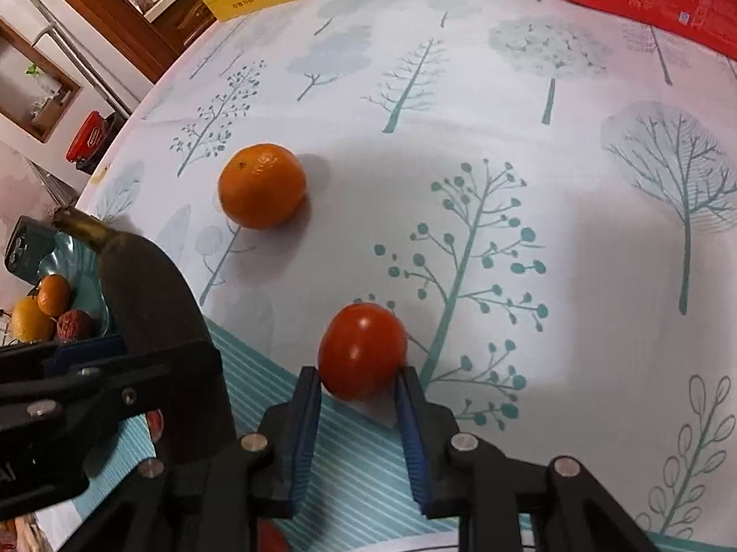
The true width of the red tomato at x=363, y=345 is 28 mm.
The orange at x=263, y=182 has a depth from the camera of 150 mm.
